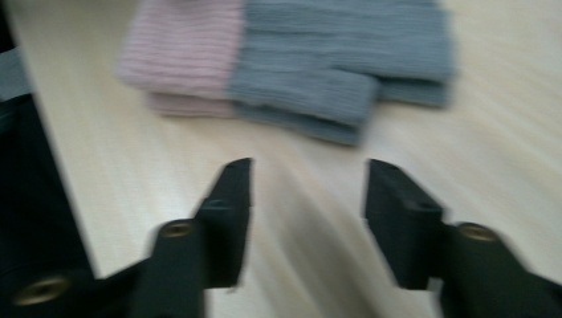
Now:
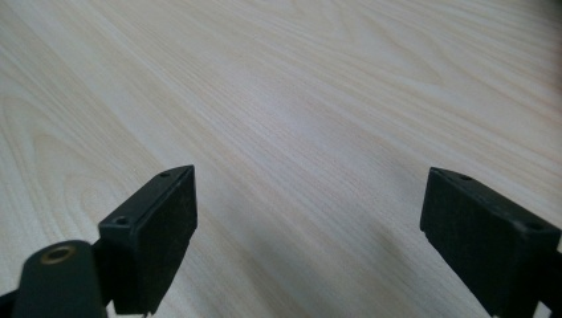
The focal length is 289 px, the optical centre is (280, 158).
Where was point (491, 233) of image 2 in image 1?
on the gripper
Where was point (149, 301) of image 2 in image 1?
on the gripper
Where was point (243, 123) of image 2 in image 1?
[395, 136]
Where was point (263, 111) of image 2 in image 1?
[418, 125]
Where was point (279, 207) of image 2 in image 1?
hidden
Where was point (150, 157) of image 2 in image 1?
[293, 157]
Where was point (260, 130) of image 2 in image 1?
[415, 147]
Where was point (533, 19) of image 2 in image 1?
out of view
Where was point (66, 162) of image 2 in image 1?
[207, 148]
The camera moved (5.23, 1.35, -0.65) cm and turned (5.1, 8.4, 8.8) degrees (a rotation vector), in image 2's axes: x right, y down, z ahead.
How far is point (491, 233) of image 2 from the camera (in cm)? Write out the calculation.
Same point in image 1: it moves with the camera, so can't triangulate
Depth: about 6.4 cm
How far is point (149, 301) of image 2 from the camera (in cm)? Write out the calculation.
Same point in image 1: it moves with the camera, so can't triangulate
Depth: about 6.6 cm
